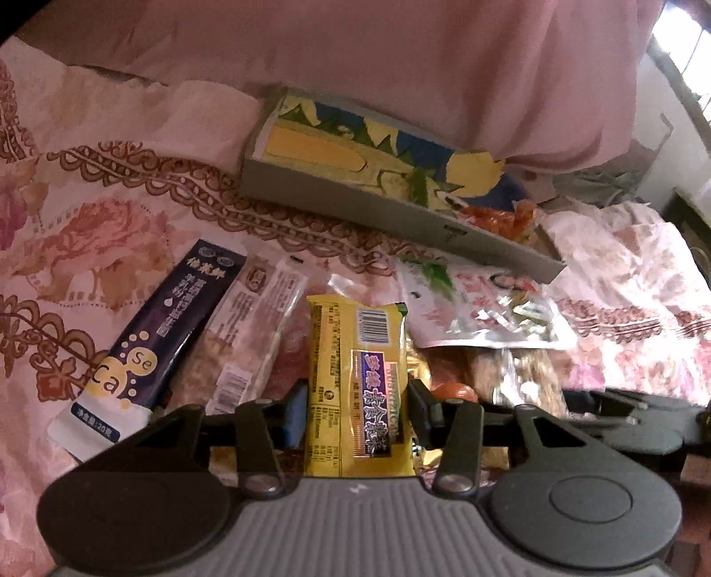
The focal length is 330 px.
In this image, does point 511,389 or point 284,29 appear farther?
point 284,29

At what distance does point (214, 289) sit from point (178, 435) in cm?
12.1

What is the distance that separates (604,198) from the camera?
57.9cm

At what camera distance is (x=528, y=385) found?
0.716 ft

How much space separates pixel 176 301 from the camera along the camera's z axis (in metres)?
0.17

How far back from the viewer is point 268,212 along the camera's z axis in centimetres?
25.1

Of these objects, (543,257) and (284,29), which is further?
(284,29)

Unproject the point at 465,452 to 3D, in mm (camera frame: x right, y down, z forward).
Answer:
(25, 35, 71)

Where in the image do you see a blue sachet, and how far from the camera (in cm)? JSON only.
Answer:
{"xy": [164, 337], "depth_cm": 14.6}

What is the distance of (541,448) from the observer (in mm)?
67

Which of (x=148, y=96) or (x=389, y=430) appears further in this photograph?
(x=148, y=96)

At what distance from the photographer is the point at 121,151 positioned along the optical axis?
189 millimetres

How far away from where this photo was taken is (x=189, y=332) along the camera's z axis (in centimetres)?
15.6

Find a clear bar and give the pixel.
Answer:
(253, 337)

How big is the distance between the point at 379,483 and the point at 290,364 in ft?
0.41

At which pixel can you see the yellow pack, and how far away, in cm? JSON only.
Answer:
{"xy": [355, 381], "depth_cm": 14.1}

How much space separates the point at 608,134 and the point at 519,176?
0.20 metres

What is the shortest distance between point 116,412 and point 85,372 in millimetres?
34

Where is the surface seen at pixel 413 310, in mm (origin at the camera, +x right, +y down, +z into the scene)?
(38, 2, 234)

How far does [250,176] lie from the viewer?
0.723ft
